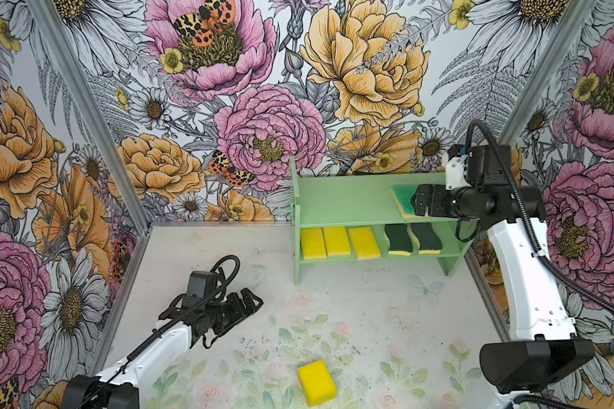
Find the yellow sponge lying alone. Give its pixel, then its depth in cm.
(318, 386), 82.3 cm
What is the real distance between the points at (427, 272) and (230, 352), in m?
0.688
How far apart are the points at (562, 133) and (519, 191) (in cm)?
53.2
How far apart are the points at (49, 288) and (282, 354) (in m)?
0.597
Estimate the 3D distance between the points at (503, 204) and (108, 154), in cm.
105.1
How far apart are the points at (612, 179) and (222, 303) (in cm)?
87.9
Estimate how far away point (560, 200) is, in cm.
83.5
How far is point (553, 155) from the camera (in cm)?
85.6
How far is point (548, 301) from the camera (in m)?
0.466
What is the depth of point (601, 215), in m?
0.728
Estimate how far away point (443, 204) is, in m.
0.695
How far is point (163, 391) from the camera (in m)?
0.853
